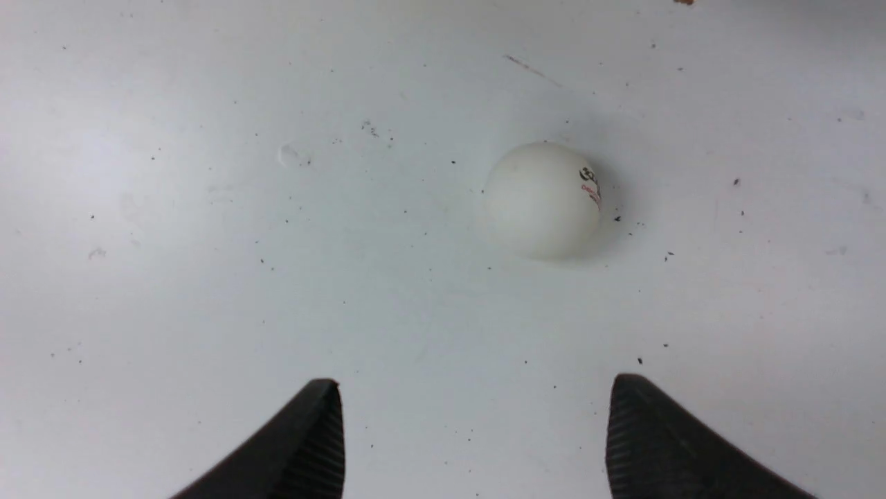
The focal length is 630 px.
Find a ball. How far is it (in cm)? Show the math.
Pixel: (543, 188)
Edges: (484, 200), (599, 200)
Size in pixels = 599 - 484 = 115 px
Real size ≈ 3.8 cm
Distance from the camera = focal length × real size / size in pixels = 630 × 3.8 / 115 = 20.8 cm
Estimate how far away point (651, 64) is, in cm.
23.9
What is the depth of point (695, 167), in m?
0.240
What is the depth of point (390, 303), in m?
0.239
